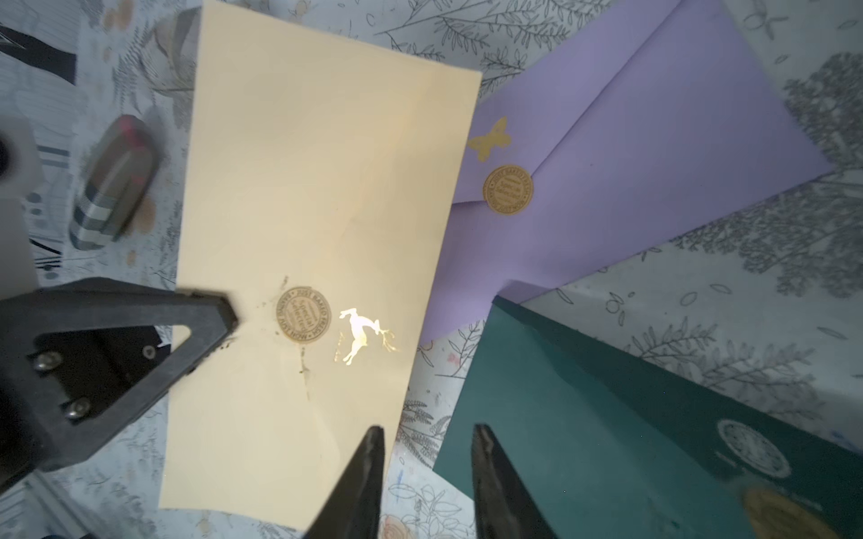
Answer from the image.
(1) If the arm was aimed at the seal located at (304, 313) but stopped at the dark green envelope located at (639, 455), on which side of its target did it miss, right or left?
Solution: right
(2) If the seal were turned to face away from the dark green envelope located at (639, 455), which way would it face in the image, right or left?
Solution: left
(3) Starting a slow upward pan at the bottom of the picture, which would a viewer see before the other: the seal or the purple envelope located at (654, 135)?
Solution: the seal
